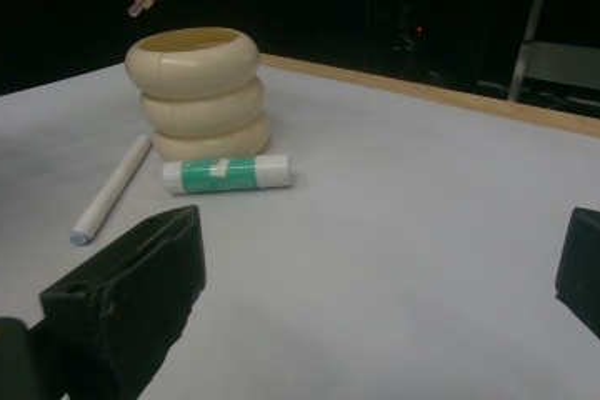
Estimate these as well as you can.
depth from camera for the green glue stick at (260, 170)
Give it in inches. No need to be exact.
Approximately 11 in
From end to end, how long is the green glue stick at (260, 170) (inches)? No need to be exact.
Approximately 4 in
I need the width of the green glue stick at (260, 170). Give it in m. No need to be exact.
Approximately 0.02 m
